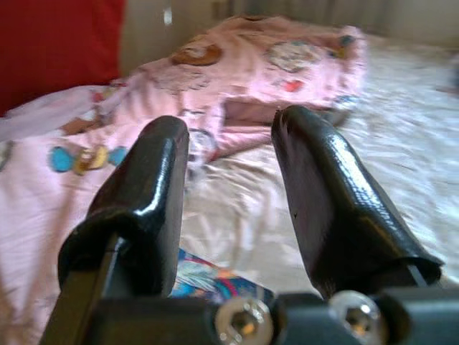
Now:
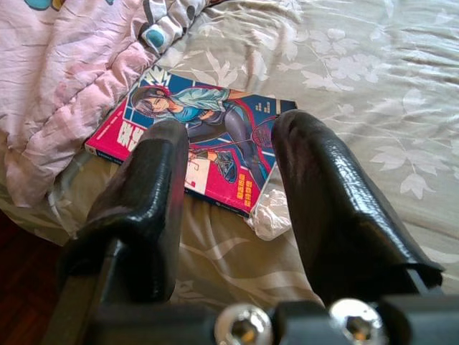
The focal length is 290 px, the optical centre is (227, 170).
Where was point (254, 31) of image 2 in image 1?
[243, 196]
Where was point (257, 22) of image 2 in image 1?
[246, 185]
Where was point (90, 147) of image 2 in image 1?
hidden
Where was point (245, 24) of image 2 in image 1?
[236, 187]
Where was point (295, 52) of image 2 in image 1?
[278, 221]
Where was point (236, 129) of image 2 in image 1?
hidden
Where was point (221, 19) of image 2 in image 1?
[215, 177]
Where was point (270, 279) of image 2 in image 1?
out of view
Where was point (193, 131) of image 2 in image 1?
hidden
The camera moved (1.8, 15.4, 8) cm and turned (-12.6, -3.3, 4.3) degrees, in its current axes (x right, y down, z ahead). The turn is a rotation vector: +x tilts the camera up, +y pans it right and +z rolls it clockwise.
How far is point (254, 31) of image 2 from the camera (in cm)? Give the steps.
Same point in image 1: (243, 196)
Lens distortion: small
Without the rotation = (243, 196) rotated by (12.6, 3.3, -4.3) degrees = (260, 130)
Shift in y = 130 − 31 = 99 px
Pixels from centre = 130 − 170 = -40 px
Depth = (focal length × move down − pixels from centre × move ahead) ÷ shift = (290 × 15.4 − (-40) × 8) ÷ 99 = (4466 − (-320)) ÷ 99 = 4786 ÷ 99 = 48.3 cm
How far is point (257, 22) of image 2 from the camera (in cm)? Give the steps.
Same point in image 1: (246, 185)
Lens distortion: small
Without the rotation = (246, 185) rotated by (12.6, 3.3, -4.3) degrees = (262, 119)
Shift in y = 119 − 22 = 97 px
Pixels from centre = 119 − 170 = -51 px
Depth = (focal length × move down − pixels from centre × move ahead) ÷ shift = (290 × 15.4 − (-51) × 8) ÷ 97 = (4466 − (-408)) ÷ 97 = 4874 ÷ 97 = 50.2 cm
